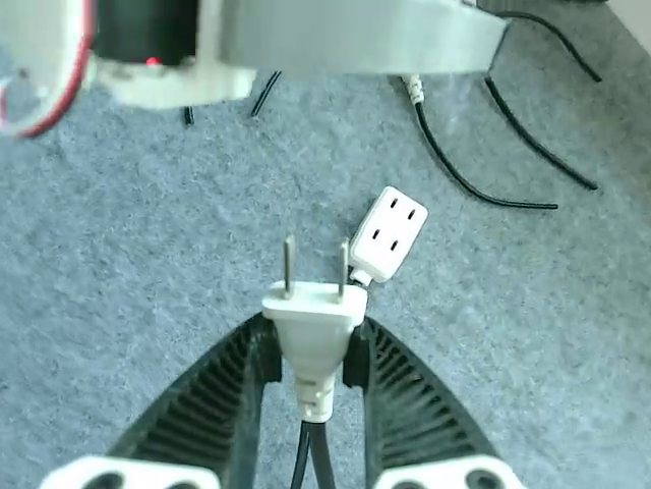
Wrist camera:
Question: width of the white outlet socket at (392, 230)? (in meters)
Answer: 0.031 m

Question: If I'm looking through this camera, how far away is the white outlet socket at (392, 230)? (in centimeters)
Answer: 25.6 cm

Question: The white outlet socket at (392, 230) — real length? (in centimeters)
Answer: 4.9 cm

